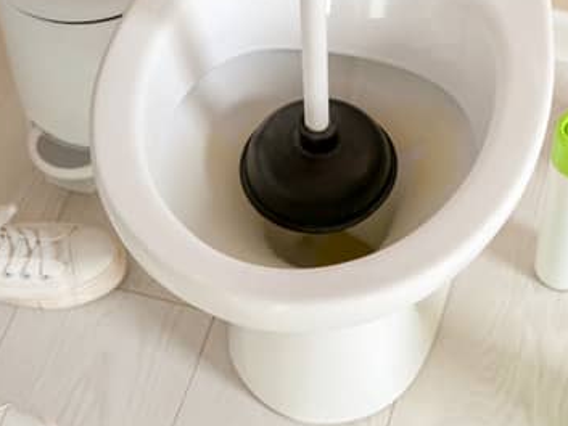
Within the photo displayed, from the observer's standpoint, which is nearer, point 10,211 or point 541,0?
point 541,0

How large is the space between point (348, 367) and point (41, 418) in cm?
32

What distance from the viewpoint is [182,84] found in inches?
47.8

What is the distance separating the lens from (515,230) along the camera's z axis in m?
1.50

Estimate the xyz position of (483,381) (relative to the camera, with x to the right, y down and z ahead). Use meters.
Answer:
(0.20, 0.17, 1.40)

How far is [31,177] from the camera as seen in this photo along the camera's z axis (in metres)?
1.58

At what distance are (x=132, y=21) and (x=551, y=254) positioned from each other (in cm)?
52

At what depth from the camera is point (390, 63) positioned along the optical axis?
49.7 inches

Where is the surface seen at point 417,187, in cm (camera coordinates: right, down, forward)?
(12, -2, 124)

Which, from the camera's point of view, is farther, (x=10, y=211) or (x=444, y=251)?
(x=10, y=211)

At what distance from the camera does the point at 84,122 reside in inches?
58.3

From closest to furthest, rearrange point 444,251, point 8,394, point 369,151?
point 444,251, point 369,151, point 8,394

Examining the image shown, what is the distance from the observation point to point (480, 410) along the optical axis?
1385 millimetres

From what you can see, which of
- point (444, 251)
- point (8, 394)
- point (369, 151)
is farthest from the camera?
point (8, 394)

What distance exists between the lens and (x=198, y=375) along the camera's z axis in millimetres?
1429

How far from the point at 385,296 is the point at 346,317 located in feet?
0.11

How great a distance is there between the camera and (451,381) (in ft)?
4.61

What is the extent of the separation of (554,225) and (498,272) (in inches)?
4.7

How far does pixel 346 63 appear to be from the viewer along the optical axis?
1287 mm

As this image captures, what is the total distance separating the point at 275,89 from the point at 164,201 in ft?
0.67

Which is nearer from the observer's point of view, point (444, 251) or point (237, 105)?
point (444, 251)

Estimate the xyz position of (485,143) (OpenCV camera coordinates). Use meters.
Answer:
(0.16, -0.05, 1.08)

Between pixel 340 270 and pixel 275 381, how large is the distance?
366mm
